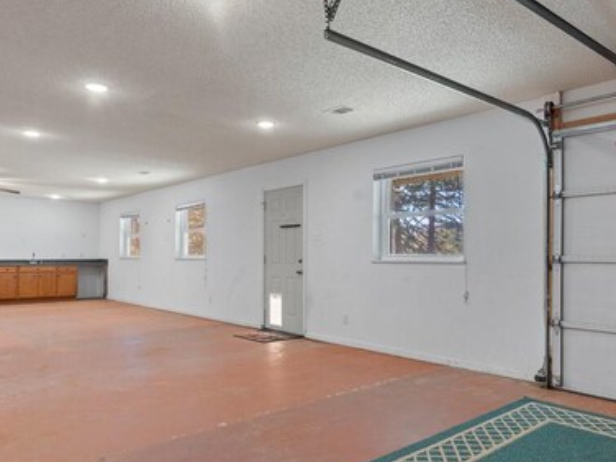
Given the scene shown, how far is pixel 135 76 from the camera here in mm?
4058

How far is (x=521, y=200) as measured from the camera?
4300 millimetres

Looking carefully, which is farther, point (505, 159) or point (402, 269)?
point (402, 269)

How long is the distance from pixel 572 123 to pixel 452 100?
1.07 metres

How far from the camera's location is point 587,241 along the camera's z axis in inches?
151

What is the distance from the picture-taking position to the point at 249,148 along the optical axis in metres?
6.67

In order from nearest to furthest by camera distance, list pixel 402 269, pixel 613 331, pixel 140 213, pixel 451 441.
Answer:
1. pixel 451 441
2. pixel 613 331
3. pixel 402 269
4. pixel 140 213

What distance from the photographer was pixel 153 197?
36.0 ft

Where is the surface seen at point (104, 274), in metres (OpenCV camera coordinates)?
(-5.34, 1.17, 13.28)

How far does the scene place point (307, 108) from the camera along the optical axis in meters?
4.83

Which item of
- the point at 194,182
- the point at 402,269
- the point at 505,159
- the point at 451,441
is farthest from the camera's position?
the point at 194,182

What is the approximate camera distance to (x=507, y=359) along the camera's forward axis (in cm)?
436

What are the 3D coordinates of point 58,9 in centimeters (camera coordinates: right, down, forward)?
(-143, -128, 298)

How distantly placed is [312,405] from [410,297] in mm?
2087

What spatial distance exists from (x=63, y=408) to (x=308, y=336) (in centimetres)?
350

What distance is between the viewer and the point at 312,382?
14.4 feet

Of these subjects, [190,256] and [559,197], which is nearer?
[559,197]

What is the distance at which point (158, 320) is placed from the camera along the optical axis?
29.1 ft

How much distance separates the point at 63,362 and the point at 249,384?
2.35 m

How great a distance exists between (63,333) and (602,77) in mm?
7615

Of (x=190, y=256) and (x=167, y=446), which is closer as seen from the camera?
(x=167, y=446)

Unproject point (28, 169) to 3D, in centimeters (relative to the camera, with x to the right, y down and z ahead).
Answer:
(-467, -102, 865)

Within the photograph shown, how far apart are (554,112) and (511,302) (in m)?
1.77
